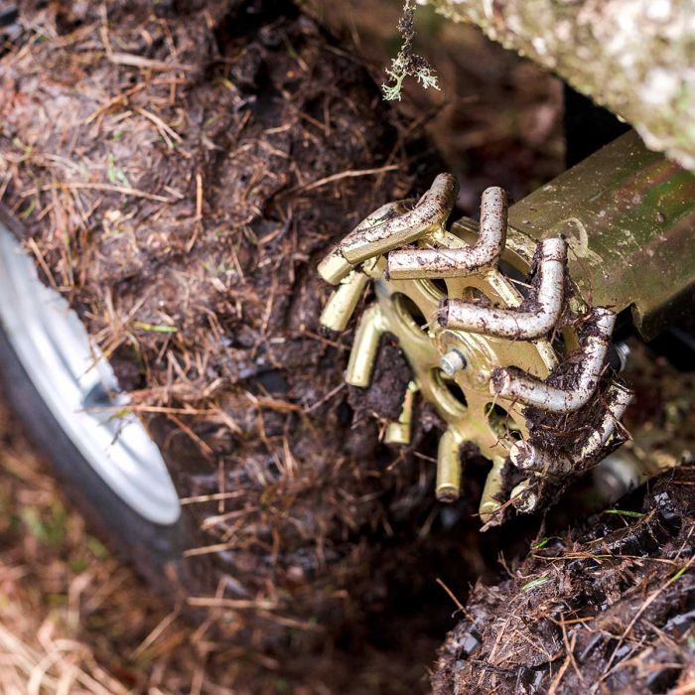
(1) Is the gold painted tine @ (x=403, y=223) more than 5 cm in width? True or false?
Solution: False.
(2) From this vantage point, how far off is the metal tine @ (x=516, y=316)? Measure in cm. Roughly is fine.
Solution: 98
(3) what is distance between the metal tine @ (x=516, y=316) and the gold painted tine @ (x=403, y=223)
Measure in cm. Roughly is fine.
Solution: 12
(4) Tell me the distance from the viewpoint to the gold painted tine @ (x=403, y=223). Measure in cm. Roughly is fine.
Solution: 103
